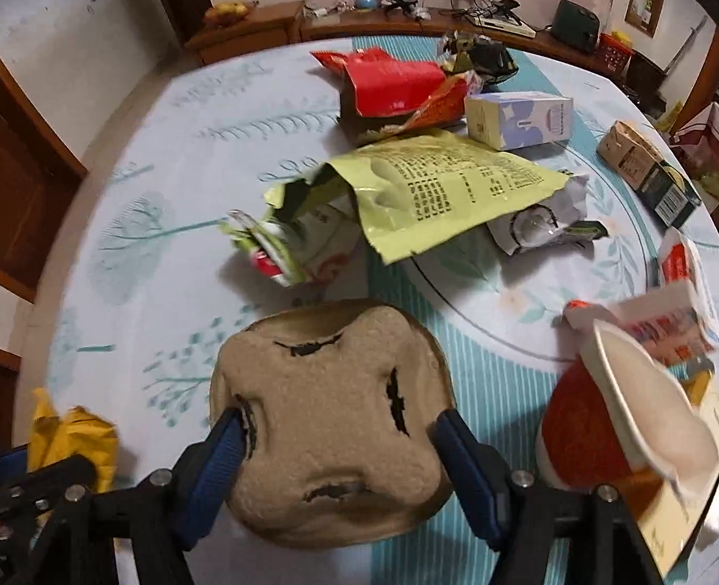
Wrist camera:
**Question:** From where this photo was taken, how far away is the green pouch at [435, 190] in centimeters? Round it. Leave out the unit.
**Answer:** 10

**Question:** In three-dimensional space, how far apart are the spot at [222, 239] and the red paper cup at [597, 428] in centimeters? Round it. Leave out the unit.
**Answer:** 21

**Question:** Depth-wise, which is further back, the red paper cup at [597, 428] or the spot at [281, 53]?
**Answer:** spot at [281, 53]

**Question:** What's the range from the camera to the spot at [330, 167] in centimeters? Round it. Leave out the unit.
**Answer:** 9

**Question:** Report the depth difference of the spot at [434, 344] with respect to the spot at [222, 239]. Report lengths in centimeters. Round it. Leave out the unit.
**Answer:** -6

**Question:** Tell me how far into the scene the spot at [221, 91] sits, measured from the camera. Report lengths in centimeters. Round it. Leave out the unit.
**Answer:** 27

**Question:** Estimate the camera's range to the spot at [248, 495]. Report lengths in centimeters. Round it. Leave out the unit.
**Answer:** 8

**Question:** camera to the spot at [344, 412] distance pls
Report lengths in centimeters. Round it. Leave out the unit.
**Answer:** 9

